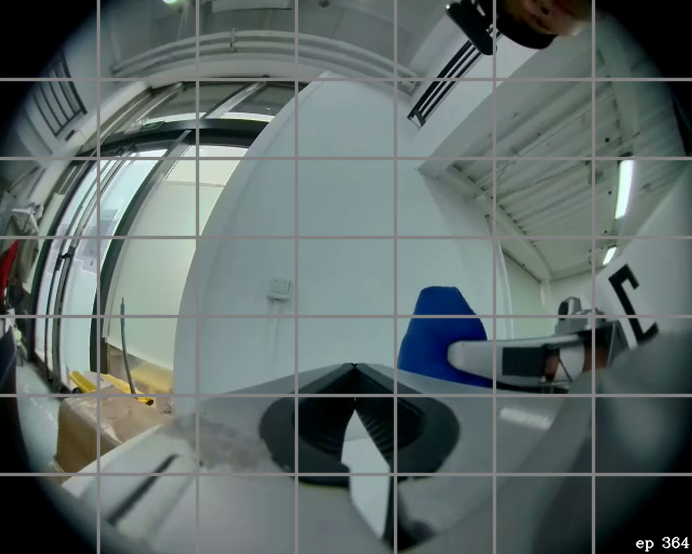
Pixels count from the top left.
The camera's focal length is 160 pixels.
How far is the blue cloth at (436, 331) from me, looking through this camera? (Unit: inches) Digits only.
5.2

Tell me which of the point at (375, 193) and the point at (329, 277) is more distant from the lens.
point at (375, 193)

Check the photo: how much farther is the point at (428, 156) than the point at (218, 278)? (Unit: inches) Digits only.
19.2

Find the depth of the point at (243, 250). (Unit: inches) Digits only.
22.0

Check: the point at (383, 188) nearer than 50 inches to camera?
Yes.

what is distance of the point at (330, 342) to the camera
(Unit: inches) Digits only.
23.6

